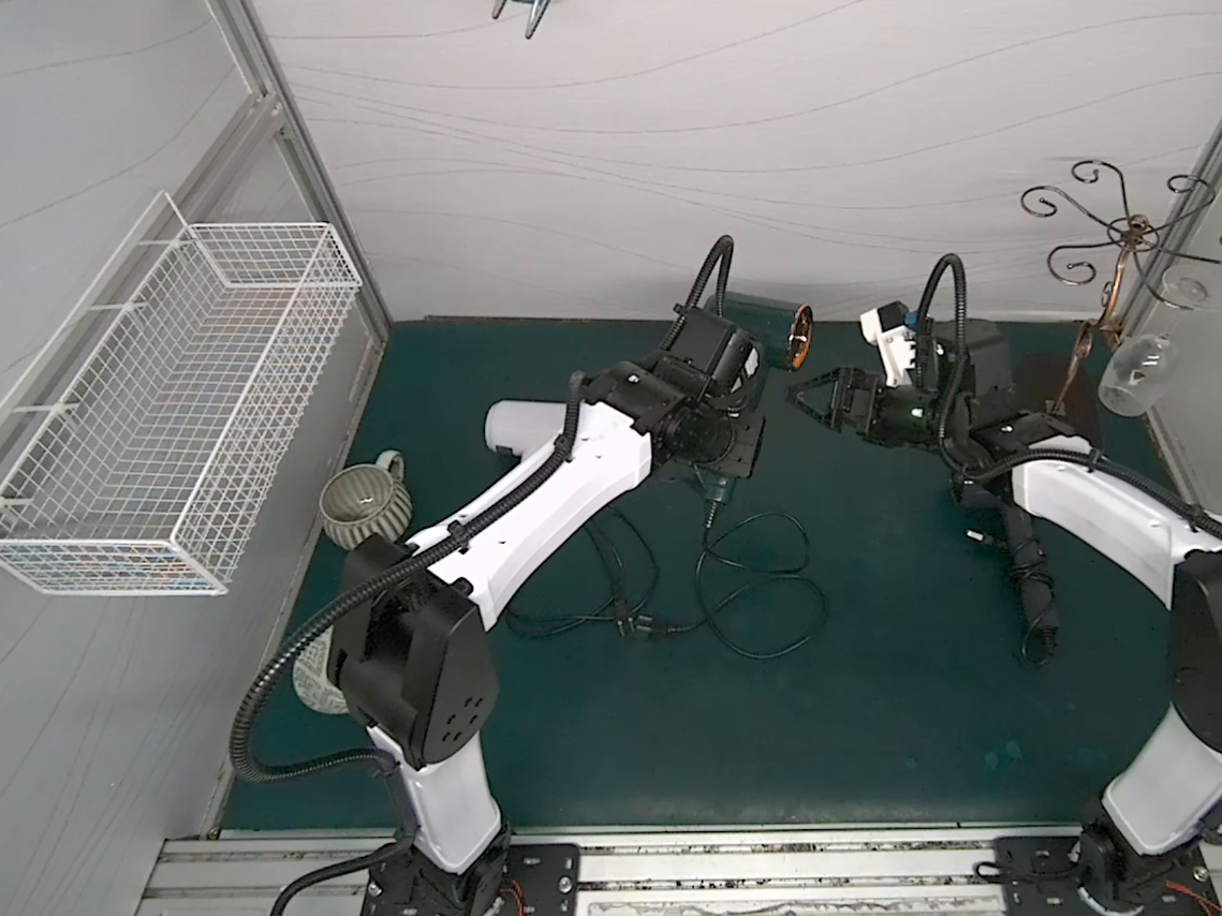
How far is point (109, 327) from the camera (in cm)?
68.0
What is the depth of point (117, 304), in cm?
70.2
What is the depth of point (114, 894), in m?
0.710
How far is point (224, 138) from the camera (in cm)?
88.0
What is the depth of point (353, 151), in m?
1.031
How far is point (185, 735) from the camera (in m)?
0.807
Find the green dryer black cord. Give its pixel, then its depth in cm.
(646, 631), 91.4 cm
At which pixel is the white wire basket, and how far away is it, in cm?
(152, 443), 70.1 cm
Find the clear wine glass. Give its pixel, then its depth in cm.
(1135, 370), 87.4 cm
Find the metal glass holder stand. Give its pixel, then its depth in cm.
(1140, 246), 88.6 cm
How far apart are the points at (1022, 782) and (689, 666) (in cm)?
37.7
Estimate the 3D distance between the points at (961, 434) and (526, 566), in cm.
40.0
